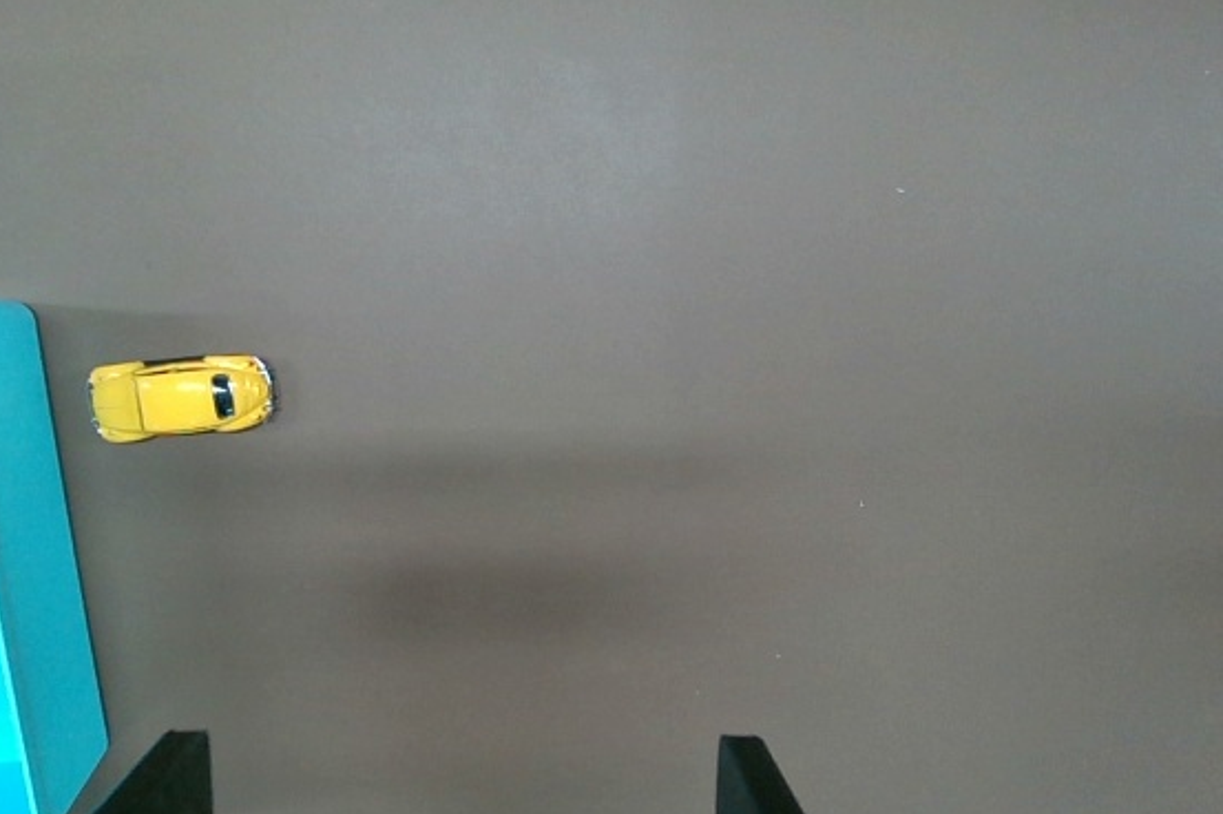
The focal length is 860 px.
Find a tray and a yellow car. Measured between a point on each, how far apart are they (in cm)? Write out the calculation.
Tray: pixel (16, 549), depth ~ 46.4 cm
Yellow car: pixel (182, 394), depth ~ 50.1 cm
Difference in the image plane ~ 11.5 cm
Depth difference = 50.1 - 46.4 = 3.7 cm
Distance = sqrt(difference in the image plane**2 + depth difference**2) = sqrt(11.5**2 + 3.7**2) = 12.1 cm
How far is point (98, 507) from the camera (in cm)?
54.1
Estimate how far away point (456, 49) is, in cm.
49.6
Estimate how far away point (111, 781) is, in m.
0.573
